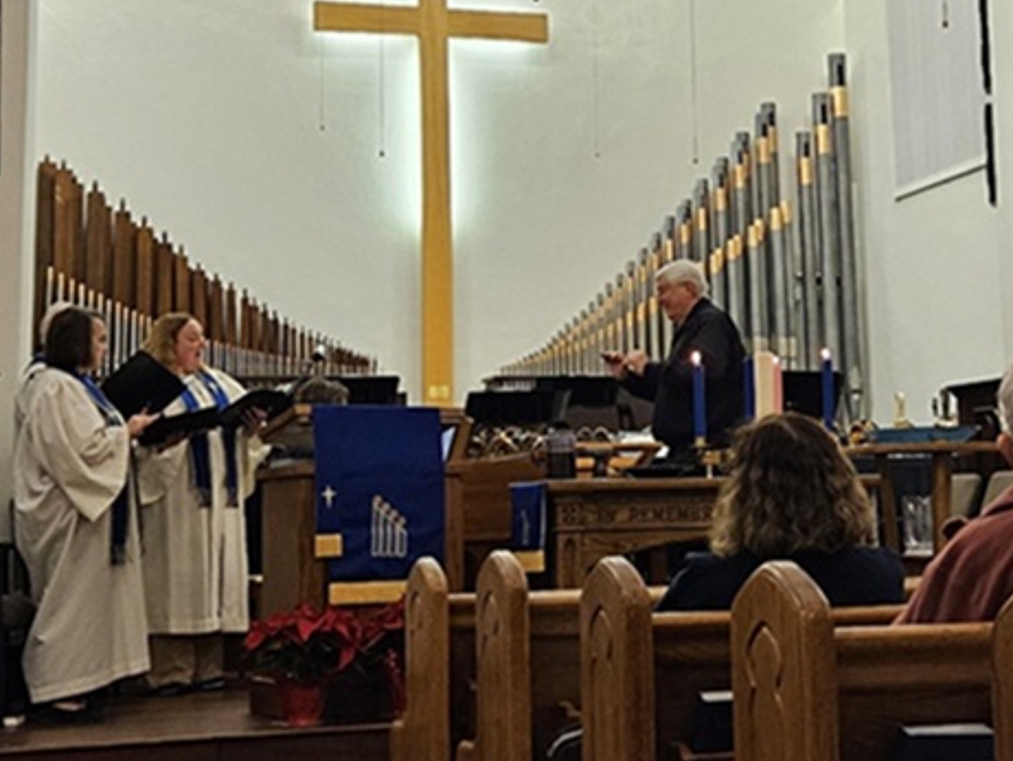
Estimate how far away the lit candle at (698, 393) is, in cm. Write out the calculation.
Edge pixels: (697, 350), (700, 448)
Physical span ≈ 30.3 cm
Span in pixels = √((700 − 697)² + (448 − 350)²) = 98 px
Focal length ≈ 1780 px
Depth = focal length × physical span / span in pixels = 1780 × 30.3 / 98 = 550.3 cm
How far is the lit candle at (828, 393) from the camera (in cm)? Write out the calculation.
Edge pixels: (829, 350), (829, 429)
Physical span ≈ 26.0 cm
Span in pixels = 429 − 350 = 79 px
Depth = focal length × physical span / span in pixels = 1780 × 26.0 / 79 = 585.8 cm
